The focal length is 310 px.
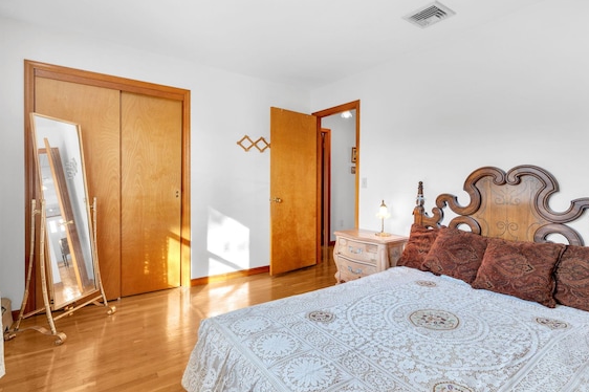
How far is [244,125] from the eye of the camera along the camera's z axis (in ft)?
12.8

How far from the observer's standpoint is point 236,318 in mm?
1639

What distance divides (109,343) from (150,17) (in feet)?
8.38

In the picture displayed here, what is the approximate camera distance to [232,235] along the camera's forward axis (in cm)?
387

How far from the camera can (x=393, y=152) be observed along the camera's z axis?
3.27 m

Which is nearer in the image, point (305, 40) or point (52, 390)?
point (52, 390)

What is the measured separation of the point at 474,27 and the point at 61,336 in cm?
407

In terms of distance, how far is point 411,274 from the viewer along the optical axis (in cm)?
239

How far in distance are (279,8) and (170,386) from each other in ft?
8.74

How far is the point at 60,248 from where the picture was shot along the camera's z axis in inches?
105

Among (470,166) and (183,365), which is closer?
(183,365)

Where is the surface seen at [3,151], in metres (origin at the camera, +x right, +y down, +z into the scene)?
(-2.40, -0.37, 2.62)

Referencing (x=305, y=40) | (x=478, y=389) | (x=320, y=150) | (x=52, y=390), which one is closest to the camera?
(x=478, y=389)

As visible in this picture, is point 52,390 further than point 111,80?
No

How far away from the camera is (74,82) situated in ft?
9.60

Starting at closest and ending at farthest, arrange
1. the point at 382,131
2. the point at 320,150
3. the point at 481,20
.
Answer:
1. the point at 481,20
2. the point at 382,131
3. the point at 320,150

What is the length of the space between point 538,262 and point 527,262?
53mm

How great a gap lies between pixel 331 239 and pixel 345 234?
8.26 ft

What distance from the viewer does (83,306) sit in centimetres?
285

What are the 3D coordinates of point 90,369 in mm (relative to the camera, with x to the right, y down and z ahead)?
(-1288, 1096, 2028)

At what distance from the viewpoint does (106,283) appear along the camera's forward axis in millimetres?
3203

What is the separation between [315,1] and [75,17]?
1973 mm

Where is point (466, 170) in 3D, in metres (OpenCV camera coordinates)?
(1.50, -0.22, 2.64)
